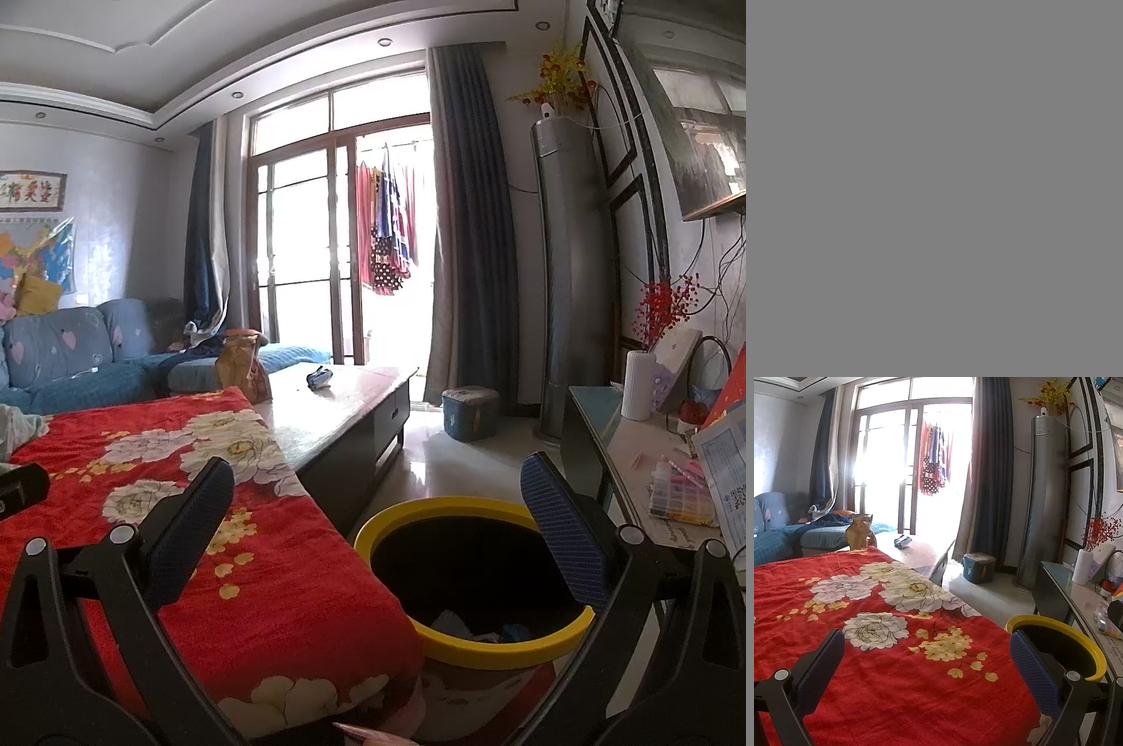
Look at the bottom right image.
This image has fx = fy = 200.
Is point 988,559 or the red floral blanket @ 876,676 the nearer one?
The red floral blanket @ 876,676
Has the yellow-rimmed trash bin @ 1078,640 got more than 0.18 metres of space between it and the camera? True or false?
True
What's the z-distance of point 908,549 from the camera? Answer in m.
1.390 metres
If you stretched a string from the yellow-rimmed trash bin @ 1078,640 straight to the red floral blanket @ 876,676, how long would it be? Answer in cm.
49.2 centimetres
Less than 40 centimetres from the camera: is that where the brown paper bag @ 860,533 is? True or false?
False
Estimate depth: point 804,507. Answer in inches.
98.6 inches
